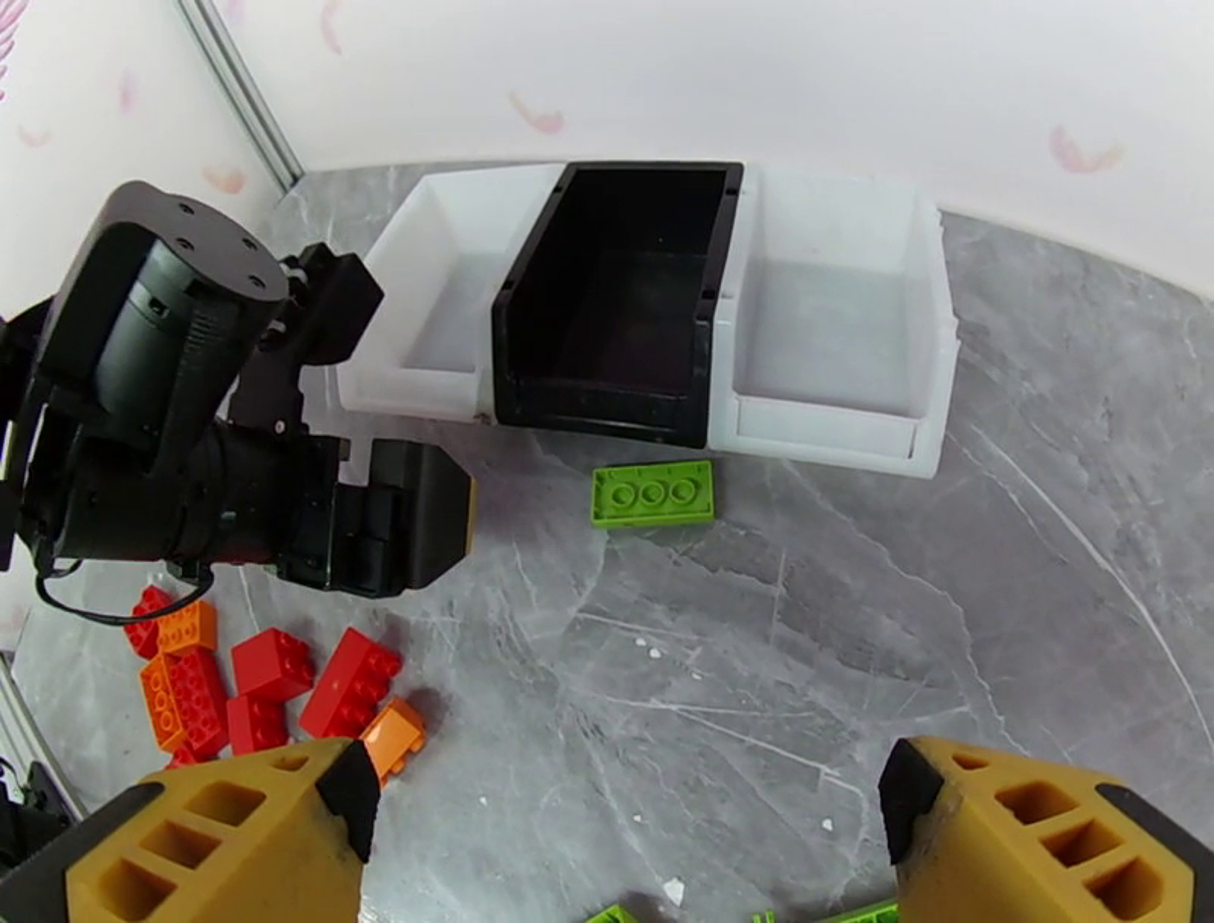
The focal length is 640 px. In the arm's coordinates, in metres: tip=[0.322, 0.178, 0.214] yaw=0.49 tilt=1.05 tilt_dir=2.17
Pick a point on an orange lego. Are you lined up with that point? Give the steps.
Orange lego: at (393, 735)
Spot straight below the gripper: (706, 808)
Gap right in the picture: about -0.145 m
Gap up in the picture: about 0.031 m
Picture right, in the arm's axes = (cos(yaw), sin(yaw)) = (cos(0.49), sin(0.49)) = (0.882, 0.471)
Picture up, in the arm's axes = (-sin(yaw), cos(yaw)) = (-0.471, 0.882)
Move = gap right * picture right + gap up * picture up = -0.145 * (0.882, 0.471) + 0.031 * (-0.471, 0.882) = (-0.142, -0.041) m
Goal = tip + move = (0.322, 0.178) + (-0.142, -0.041) = (0.180, 0.137) m
Distance to move = sqrt((-0.142)^2 + (-0.041)^2) = 0.148 m
Lined up (within 0.02 m)? 0.148 >= 0.02, so no
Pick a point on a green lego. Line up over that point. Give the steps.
Green lego: at (647, 495)
Spot straight below the gripper: (706, 808)
Gap right in the picture: about -0.023 m
Gap up in the picture: about 0.163 m
Picture right, in the arm's axes = (cos(yaw), sin(yaw)) = (cos(0.49), sin(0.49)) = (0.882, 0.471)
Picture up, in the arm's axes = (-sin(yaw), cos(yaw)) = (-0.471, 0.882)
Move = gap right * picture right + gap up * picture up = -0.023 * (0.882, 0.471) + 0.163 * (-0.471, 0.882) = (-0.097, 0.133) m
Goal = tip + move = (0.322, 0.178) + (-0.097, 0.133) = (0.225, 0.311) m
Distance to move = sqrt((-0.097)^2 + 0.133^2) = 0.165 m
Lined up before the move (within 0.02 m)? 0.165 >= 0.02, so no
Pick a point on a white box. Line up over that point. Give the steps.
White box: at (832, 325)
Spot straight below the gripper: (706, 808)
Gap right in the picture: about 0.099 m
Gap up in the picture: about 0.273 m
Picture right, in the arm's axes = (cos(yaw), sin(yaw)) = (cos(0.49), sin(0.49)) = (0.882, 0.471)
Picture up, in the arm's axes = (-sin(yaw), cos(yaw)) = (-0.471, 0.882)
Move = gap right * picture right + gap up * picture up = 0.099 * (0.882, 0.471) + 0.273 * (-0.471, 0.882) = (-0.041, 0.287) m
Goal = tip + move = (0.322, 0.178) + (-0.041, 0.287) = (0.281, 0.465) m
Distance to move = sqrt((-0.041)^2 + 0.287^2) = 0.290 m
Lined up before the move (within 0.02 m)? 0.290 >= 0.02, so no
